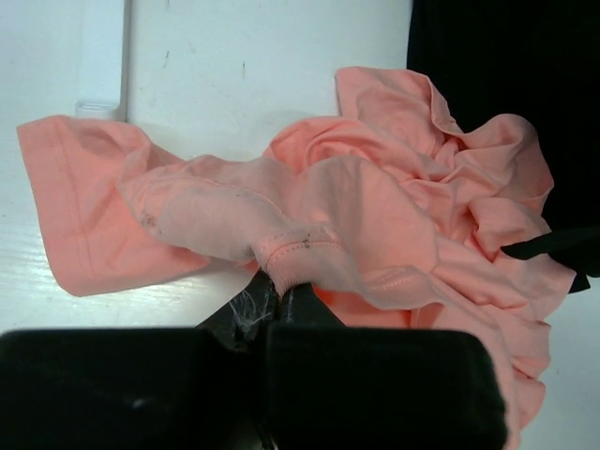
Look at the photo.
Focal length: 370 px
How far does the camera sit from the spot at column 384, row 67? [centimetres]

approx. 36.2 centimetres

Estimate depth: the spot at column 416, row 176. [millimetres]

approx. 295 millimetres

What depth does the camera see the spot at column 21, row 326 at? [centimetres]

approx. 24.4 centimetres

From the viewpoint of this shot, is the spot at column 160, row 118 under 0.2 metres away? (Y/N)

N

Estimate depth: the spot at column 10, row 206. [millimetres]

approx. 255 millimetres

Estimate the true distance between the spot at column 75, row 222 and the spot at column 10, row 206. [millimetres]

approx. 47 millimetres

